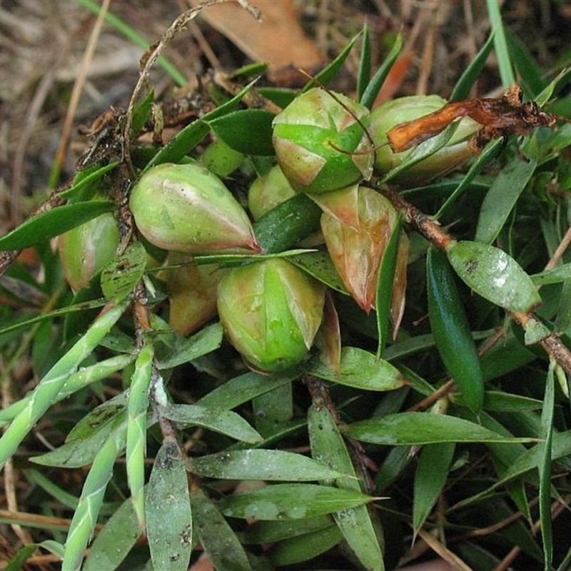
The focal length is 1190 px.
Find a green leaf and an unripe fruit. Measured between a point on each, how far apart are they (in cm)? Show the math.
Green leaf: at (422, 430), depth ≈ 14.1 cm
Unripe fruit: at (364, 245), depth ≈ 13.7 cm
Difference in the image plane ≈ 2.3 cm
Depth difference = 14.1 - 13.7 = 0.4 cm
Distance = √(difference in the image plane² + depth difference²) = √(2.3² + 0.4²) = 2.3 cm
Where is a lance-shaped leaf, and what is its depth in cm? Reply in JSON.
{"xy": [453, 330], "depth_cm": 14.2}
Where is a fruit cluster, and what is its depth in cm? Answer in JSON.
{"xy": [222, 225], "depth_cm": 13.5}
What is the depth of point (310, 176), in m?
0.136
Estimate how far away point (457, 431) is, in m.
0.138
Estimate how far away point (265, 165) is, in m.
0.157
